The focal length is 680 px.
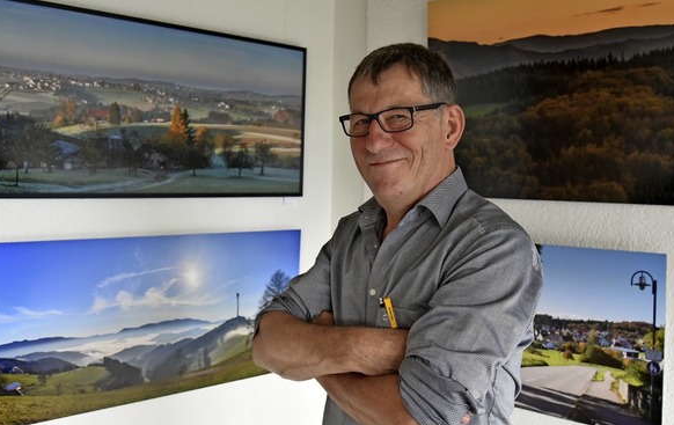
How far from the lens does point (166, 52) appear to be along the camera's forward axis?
235 cm

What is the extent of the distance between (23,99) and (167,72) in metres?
0.51

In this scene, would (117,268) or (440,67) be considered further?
(117,268)

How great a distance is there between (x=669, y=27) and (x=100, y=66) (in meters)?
1.73

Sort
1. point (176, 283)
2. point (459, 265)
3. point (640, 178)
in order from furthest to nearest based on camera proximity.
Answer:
point (176, 283) → point (640, 178) → point (459, 265)

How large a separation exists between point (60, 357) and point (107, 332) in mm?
164

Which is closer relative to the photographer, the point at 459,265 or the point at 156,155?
the point at 459,265

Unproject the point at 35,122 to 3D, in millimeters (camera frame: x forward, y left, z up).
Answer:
(2054, 913, 273)

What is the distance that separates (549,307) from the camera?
7.19 ft

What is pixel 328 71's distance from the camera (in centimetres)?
297

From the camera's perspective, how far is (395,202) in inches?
55.4

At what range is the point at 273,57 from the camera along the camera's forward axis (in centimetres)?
270

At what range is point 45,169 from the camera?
6.83ft

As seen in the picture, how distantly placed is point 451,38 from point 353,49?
22.2 inches

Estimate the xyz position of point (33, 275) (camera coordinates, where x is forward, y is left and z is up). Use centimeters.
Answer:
(205, 92, -19)

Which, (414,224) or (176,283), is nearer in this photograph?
(414,224)

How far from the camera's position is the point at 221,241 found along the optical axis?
254cm

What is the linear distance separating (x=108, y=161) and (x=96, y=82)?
0.25 m

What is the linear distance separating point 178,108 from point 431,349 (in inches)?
61.7

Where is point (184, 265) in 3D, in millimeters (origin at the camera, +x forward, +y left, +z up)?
(2432, 543, -190)

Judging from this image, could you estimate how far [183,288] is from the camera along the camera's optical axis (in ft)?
7.99

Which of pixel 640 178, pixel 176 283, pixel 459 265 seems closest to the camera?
pixel 459 265

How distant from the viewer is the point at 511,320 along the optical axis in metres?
1.18
